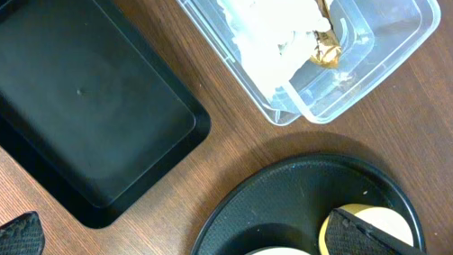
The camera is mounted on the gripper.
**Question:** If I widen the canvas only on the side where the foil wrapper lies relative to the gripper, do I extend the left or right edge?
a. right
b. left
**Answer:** a.

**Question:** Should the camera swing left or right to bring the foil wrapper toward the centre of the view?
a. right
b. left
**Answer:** a.

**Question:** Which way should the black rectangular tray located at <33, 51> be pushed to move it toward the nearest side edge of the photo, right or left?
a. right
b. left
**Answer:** b.

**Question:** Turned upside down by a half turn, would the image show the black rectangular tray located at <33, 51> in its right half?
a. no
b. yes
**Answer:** b.

